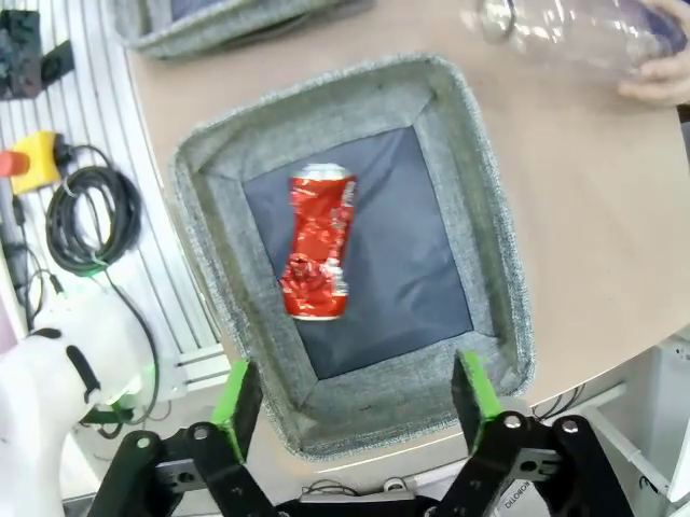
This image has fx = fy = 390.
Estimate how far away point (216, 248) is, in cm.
28.1
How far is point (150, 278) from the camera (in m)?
0.476
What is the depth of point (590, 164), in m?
0.346
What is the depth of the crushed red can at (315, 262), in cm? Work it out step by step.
Physical span ≈ 12.3 cm
Edges: (311, 319), (323, 164)
Span in pixels = √((323 - 311)² + (319 - 164)²) = 155 px
Depth = focal length · physical span / span in pixels = 390 · 12.3 / 155 = 30.9 cm
